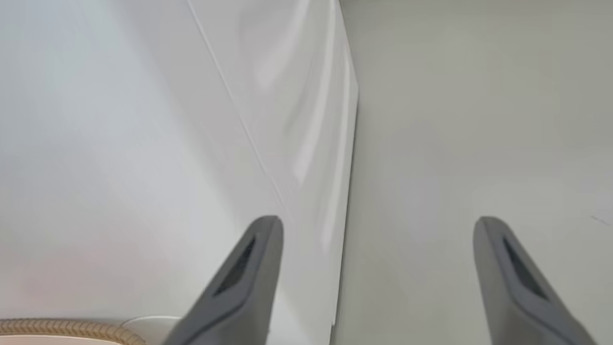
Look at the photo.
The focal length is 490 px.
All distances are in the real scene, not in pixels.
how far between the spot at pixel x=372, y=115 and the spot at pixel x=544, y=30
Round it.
roughly 13 inches
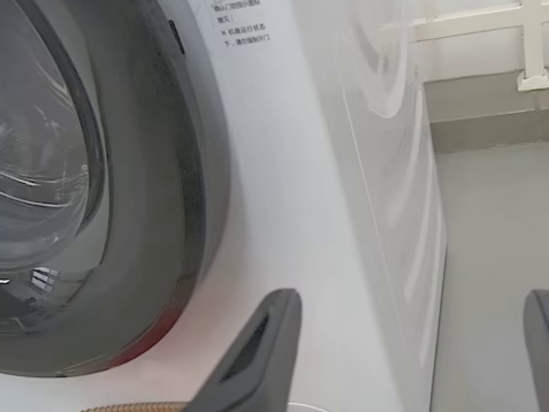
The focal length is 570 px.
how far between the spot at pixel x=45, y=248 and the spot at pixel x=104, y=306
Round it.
roughly 3 inches
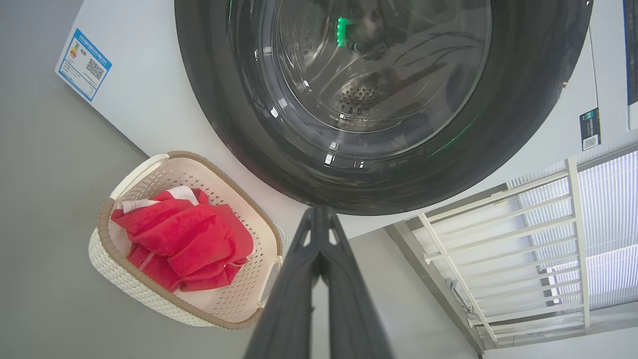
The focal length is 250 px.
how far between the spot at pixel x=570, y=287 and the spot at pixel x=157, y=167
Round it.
roughly 99 inches
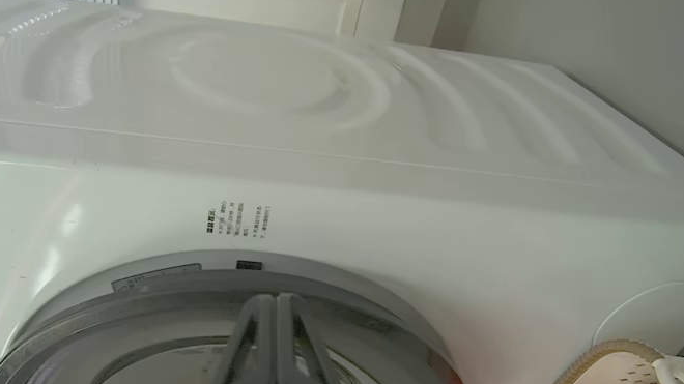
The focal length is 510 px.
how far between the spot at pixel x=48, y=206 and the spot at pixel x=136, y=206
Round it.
roughly 3 inches
